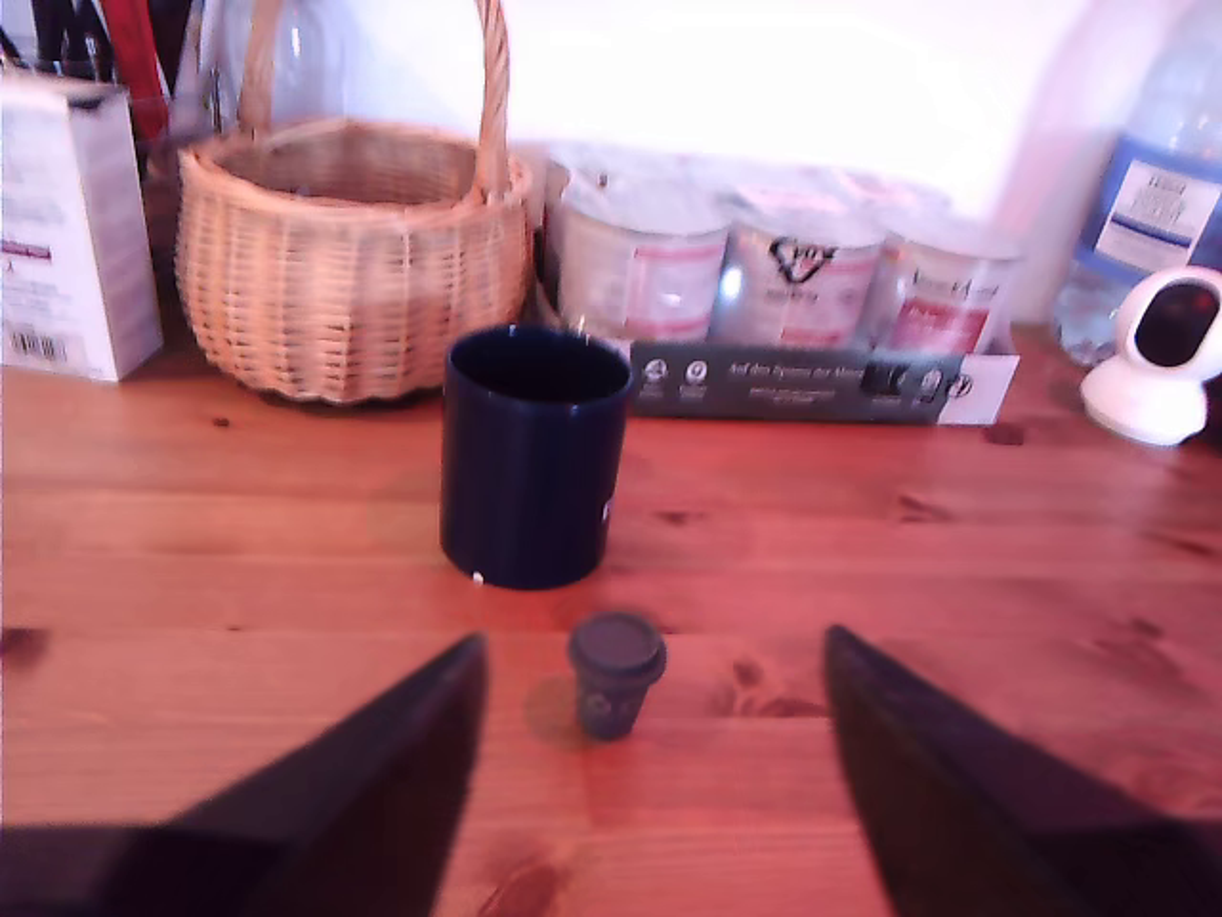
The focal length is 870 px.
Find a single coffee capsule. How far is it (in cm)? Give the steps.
Pixel: (615, 673)
Edge pixels: (612, 612), (629, 733)
Apparent size = √((629 − 612)² + (733 − 612)²) = 122 px
Physical size ≈ 4.6 cm
Distance from the camera = focal length × physical size ÷ apparent size = 870 × 4.6 ÷ 122 = 32.8 cm
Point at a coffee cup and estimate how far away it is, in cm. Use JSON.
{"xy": [537, 457], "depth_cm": 35.3}
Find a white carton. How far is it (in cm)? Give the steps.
Pixel: (67, 218)
Edge pixels: (82, 81), (82, 377)
Apparent size = 377 − 81 = 296 px
Physical size ≈ 15.9 cm
Distance from the camera = focal length × physical size ÷ apparent size = 870 × 15.9 ÷ 296 = 46.7 cm
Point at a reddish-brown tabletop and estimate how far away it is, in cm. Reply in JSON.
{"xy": [993, 575], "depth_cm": 45.1}
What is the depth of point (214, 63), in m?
0.543
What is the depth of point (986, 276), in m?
0.533
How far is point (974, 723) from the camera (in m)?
0.098
